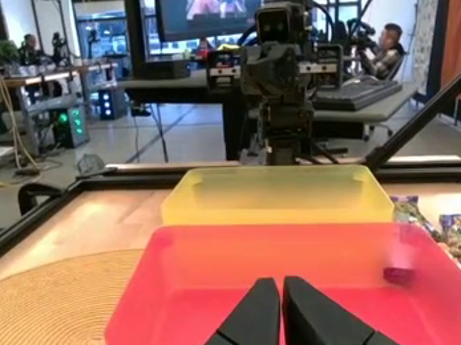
Along the gripper's pointing direction, the red tray at pixel (x=366, y=307) lies ahead of the fingertips by 251 mm.
Centering the claw on the red tray at pixel (x=366, y=307) means moving it 110 mm to the right and 161 mm down.
